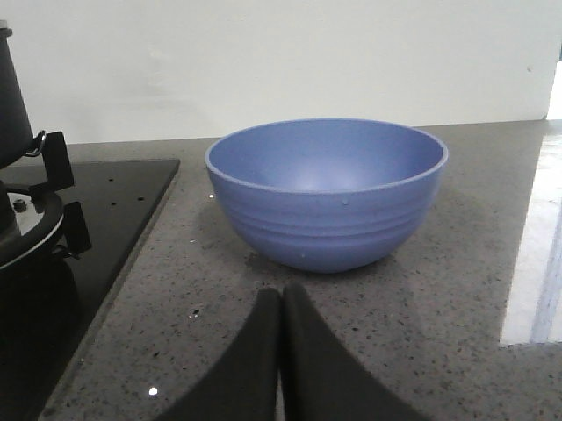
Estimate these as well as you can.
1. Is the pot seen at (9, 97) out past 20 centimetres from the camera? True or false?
True.
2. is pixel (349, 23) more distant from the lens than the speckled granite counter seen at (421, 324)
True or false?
True.
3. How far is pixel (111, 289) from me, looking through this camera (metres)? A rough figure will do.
Approximately 0.27 metres.
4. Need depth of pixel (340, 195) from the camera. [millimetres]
Approximately 205 millimetres.
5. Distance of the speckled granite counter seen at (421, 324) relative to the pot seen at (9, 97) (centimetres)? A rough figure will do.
Approximately 30 centimetres.
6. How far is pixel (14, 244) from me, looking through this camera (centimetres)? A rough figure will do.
Approximately 29 centimetres.
